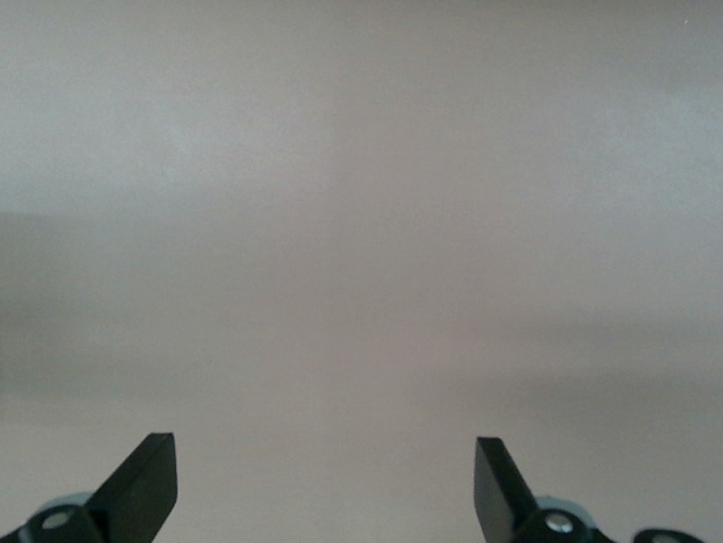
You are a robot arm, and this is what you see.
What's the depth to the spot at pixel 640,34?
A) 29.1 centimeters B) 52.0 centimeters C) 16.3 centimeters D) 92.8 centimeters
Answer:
B)
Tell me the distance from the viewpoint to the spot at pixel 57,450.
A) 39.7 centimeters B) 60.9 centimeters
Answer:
B)
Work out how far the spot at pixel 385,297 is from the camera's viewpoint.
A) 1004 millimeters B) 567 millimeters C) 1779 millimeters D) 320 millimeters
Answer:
B)
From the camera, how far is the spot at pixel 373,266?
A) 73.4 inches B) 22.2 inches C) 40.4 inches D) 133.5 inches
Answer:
B)
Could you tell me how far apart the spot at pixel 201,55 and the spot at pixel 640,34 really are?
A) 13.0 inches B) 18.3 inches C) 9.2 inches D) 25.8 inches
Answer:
B)
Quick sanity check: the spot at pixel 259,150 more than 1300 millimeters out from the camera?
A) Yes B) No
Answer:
B)
